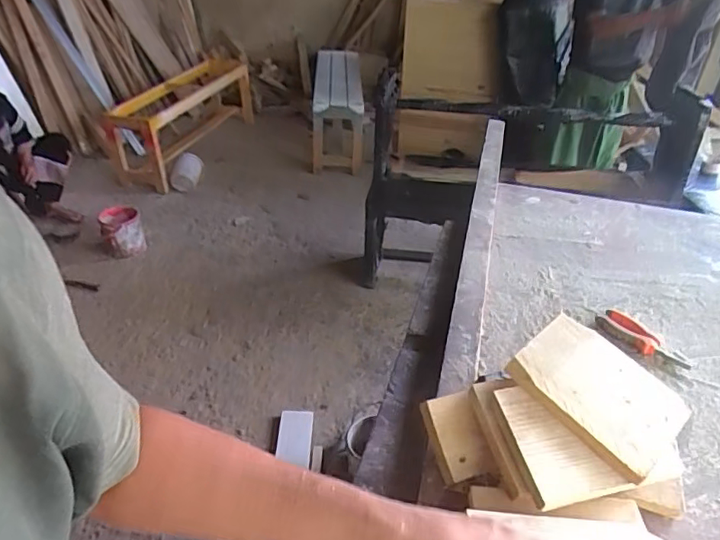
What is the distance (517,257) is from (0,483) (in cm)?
105.0

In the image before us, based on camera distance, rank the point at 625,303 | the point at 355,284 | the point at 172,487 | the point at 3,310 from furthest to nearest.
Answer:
the point at 355,284
the point at 625,303
the point at 172,487
the point at 3,310

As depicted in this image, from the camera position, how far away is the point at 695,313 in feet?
3.279

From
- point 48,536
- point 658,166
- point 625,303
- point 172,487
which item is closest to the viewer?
point 48,536

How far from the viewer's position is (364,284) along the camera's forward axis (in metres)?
2.690

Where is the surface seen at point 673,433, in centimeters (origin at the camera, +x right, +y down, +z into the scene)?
(37.7, 19.7, 64.8)

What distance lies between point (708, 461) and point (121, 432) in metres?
0.747

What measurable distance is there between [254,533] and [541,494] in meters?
0.330

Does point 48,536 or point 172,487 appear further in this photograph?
point 172,487

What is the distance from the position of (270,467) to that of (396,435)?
14.71 inches

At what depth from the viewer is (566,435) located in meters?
0.633

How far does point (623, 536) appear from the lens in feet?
1.878

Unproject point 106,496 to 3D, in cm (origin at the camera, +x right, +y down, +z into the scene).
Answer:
(-18.7, 16.8, 40.6)

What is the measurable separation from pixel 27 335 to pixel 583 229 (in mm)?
1226

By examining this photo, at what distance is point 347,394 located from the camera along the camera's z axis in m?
2.029

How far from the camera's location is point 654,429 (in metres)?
0.642

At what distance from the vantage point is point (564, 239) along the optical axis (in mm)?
1219

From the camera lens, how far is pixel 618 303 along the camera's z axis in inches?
39.85

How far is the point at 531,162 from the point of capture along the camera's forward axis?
2.357 m

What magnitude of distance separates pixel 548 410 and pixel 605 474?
3.53 inches

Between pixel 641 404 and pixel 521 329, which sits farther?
pixel 521 329

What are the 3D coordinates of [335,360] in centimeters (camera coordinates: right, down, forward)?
(-9.7, 36.0, 217.4)

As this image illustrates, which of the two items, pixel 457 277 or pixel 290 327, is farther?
pixel 290 327
